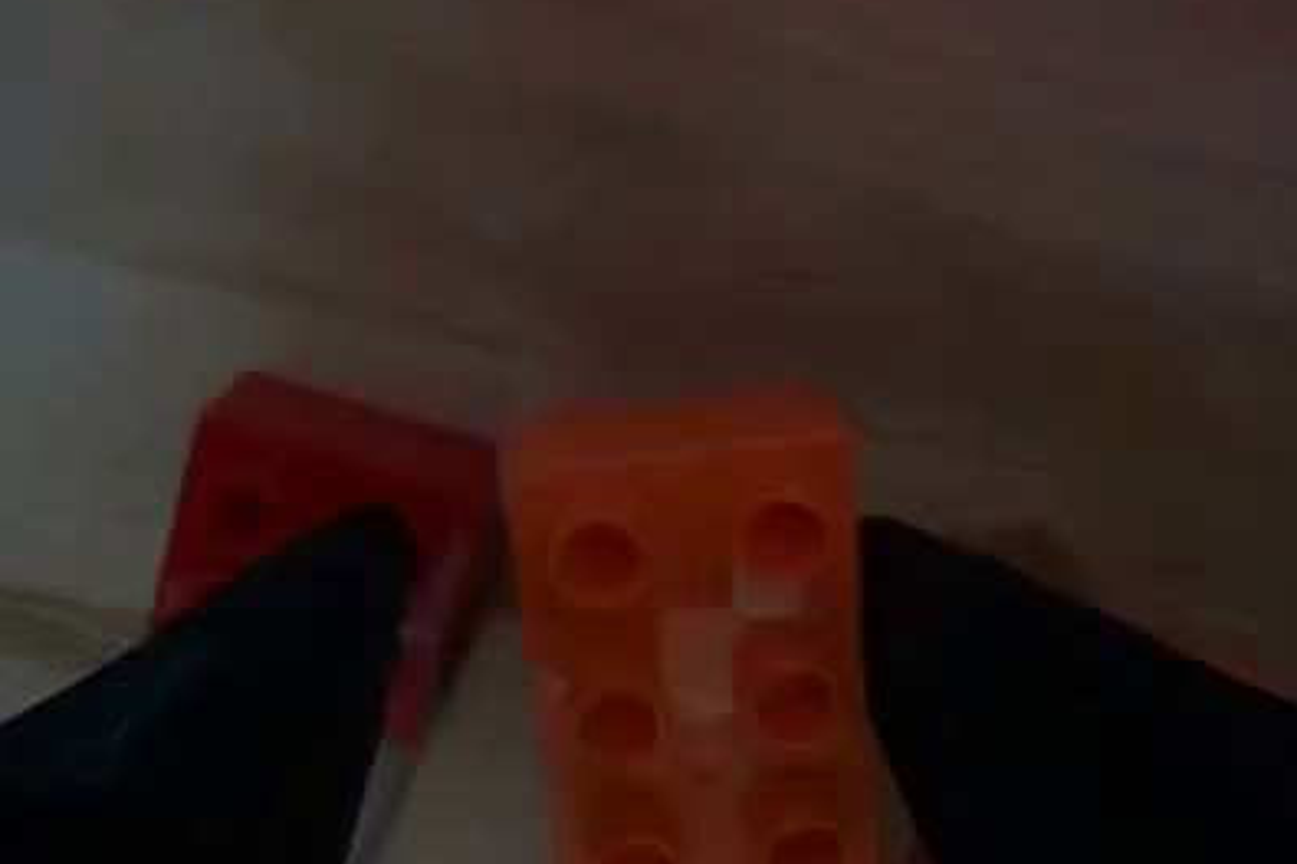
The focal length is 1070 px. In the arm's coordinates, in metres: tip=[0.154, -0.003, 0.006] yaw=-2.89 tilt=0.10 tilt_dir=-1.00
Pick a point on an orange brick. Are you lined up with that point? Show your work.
Orange brick: pixel (704, 655)
Where the gripper would land: (637, 546)
Offset right in the picture ≈ 0.005 m
Offset up in the picture ≈ -0.003 m
Picture right, in the arm's axes = (cos(yaw), sin(yaw)) = (cos(-2.89), sin(-2.89)) = (-0.969, -0.249)
Picture up, in the arm's axes = (-sin(yaw), cos(yaw)) = (0.249, -0.969)
Move = offset right · picture right + offset up · picture up = 0.005 · (-0.969, -0.249) + (-0.003) · (0.249, -0.969) = (-0.006, 0.002) m
New position = tip + move = (0.154, -0.003) + (-0.006, 0.002) = (0.148, -0.001) m
Distance to move = √((-0.006)² + 0.002²) = 0.006 m
Lined up (within 0.02 m)? 0.006 < 0.02, so yes
